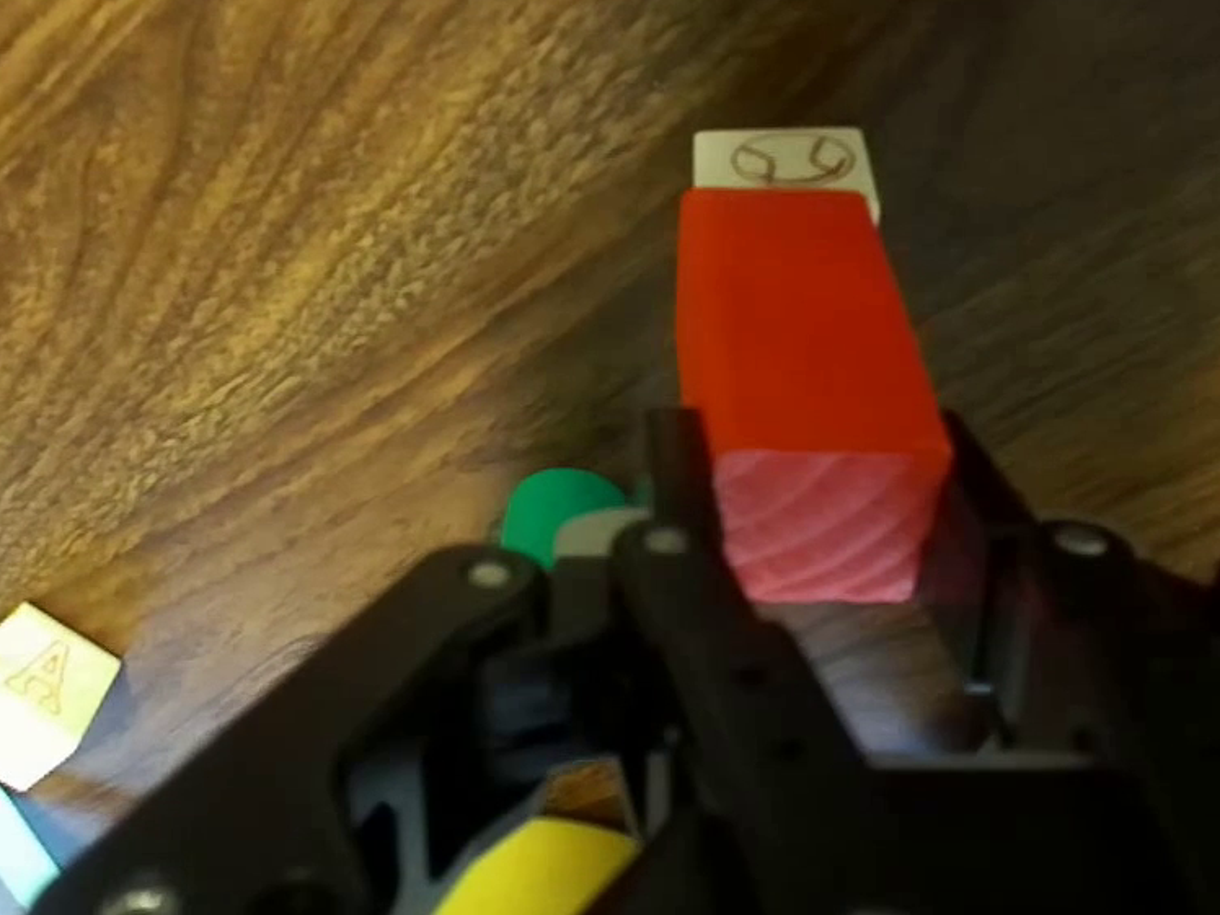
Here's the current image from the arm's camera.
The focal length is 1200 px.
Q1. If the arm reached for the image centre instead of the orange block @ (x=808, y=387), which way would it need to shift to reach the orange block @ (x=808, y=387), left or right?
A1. right

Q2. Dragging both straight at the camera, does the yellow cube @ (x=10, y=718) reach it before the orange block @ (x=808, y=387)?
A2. no

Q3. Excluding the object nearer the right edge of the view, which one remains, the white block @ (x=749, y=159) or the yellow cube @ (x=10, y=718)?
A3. the yellow cube

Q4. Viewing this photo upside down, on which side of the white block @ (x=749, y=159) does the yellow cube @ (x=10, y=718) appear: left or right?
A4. right

